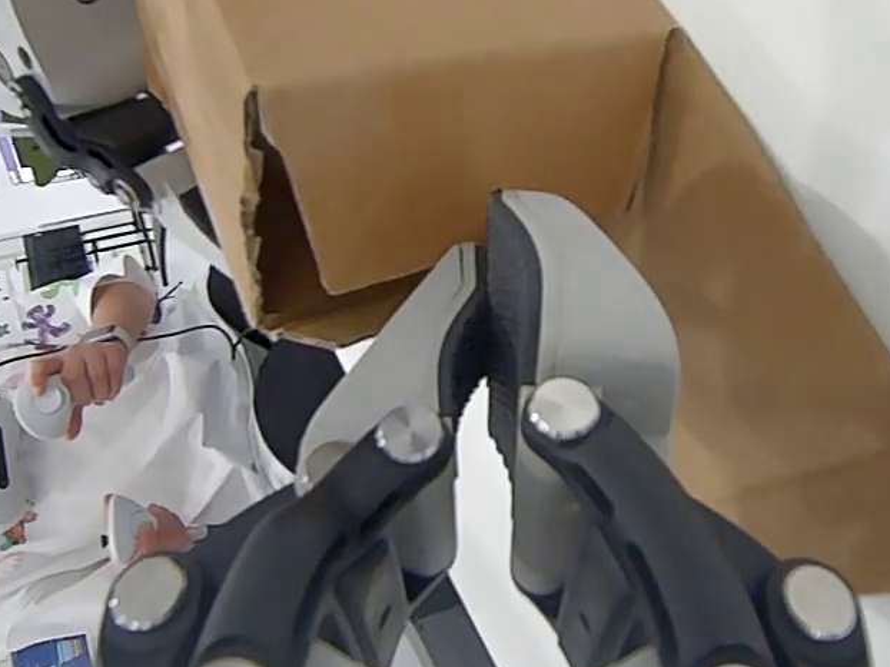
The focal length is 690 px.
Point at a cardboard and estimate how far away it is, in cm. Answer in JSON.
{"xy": [389, 20], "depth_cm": 10.8}
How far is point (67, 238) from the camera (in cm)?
413.6
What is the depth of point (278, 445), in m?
0.823
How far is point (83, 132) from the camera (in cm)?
18.2
